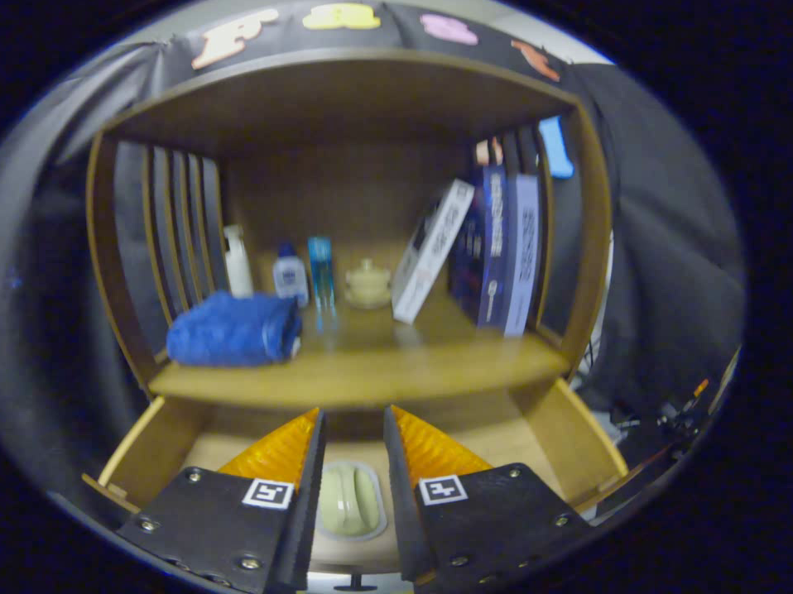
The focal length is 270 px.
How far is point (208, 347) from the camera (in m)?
0.282
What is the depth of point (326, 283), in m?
0.482
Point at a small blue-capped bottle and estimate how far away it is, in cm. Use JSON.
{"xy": [290, 275], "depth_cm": 47.9}
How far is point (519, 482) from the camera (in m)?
0.053
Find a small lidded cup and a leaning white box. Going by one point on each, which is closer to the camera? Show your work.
Small lidded cup: pixel (367, 284), depth ≈ 45.9 cm
Leaning white box: pixel (431, 251), depth ≈ 37.4 cm
Depths: 37.4 < 45.9
Closer to the camera: leaning white box
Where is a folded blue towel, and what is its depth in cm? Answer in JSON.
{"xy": [234, 330], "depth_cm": 29.3}
